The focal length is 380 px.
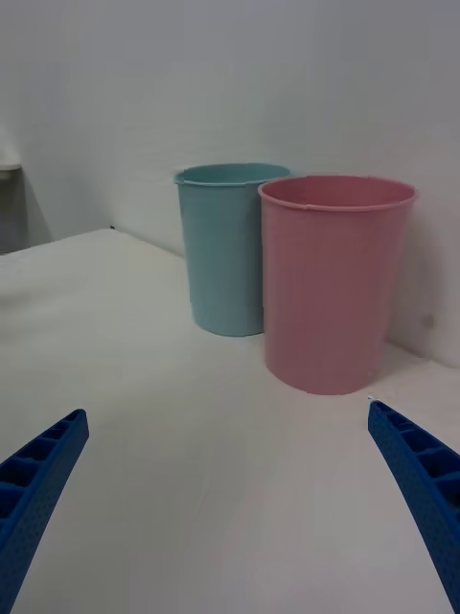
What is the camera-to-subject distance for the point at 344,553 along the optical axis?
0.287 metres

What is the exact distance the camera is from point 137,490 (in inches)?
13.50

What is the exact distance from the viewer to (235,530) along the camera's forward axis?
12.08 inches

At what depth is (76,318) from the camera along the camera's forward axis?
62.2 cm

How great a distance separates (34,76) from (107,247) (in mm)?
628

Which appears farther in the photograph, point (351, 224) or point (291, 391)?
point (291, 391)

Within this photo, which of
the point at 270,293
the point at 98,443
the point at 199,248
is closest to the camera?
the point at 98,443

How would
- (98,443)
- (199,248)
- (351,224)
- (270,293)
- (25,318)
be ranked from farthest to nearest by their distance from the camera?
(25,318) > (199,248) > (270,293) > (98,443) > (351,224)

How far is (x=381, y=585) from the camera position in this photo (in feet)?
0.875

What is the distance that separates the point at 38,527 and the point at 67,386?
409 mm

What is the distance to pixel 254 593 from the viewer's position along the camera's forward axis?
266 mm

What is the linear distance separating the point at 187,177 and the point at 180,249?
319 millimetres

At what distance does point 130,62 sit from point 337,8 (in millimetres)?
476

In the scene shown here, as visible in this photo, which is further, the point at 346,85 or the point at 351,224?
the point at 346,85

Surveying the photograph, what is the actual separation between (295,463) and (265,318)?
0.178 metres

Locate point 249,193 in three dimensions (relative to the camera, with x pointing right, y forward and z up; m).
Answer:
(0.028, 0.452, 0.140)

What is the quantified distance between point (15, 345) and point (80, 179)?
73.9 centimetres

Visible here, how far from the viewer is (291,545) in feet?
0.965

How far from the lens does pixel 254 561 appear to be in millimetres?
285

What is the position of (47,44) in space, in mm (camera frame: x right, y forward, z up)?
(-469, 976, 696)

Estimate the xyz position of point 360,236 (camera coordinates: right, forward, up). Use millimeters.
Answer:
(124, 346, 67)

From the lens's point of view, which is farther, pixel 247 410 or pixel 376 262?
pixel 247 410

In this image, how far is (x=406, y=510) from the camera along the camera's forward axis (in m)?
0.313
